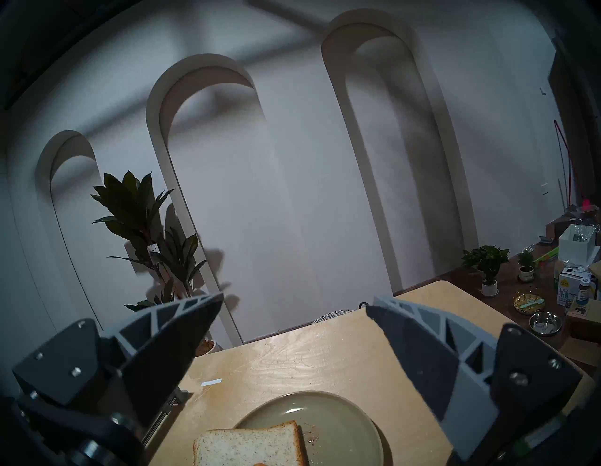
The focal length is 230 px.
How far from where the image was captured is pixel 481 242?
5.329ft

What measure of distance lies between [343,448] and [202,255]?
5.653 ft

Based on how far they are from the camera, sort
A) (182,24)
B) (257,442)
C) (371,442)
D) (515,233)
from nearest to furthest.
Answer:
(371,442)
(257,442)
(182,24)
(515,233)

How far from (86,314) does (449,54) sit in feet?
12.316

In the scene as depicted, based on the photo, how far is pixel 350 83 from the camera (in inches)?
64.51

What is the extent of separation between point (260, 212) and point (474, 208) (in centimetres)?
162.8

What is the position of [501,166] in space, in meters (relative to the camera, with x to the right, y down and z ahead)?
(1.603, -0.527, 1.547)

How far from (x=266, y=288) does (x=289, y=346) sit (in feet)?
4.711

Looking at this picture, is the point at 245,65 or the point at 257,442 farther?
the point at 245,65

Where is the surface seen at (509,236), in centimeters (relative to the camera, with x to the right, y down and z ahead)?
(174.6, 1.9, 163.2)

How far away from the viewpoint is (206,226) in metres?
1.759

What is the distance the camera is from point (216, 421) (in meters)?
0.310

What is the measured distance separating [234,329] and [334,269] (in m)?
0.969

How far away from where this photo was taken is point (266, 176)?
1710 mm

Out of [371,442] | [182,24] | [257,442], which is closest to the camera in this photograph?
[371,442]

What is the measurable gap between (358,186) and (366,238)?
373 mm

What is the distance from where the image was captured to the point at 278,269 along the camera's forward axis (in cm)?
182.4

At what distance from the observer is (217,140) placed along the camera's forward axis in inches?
65.42

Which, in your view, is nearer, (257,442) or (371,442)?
(371,442)

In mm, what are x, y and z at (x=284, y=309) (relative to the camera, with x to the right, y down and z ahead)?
(-110, 629, 1878)

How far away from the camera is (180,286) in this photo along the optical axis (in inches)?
62.16

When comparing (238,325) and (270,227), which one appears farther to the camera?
(238,325)

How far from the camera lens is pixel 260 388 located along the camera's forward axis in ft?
1.189
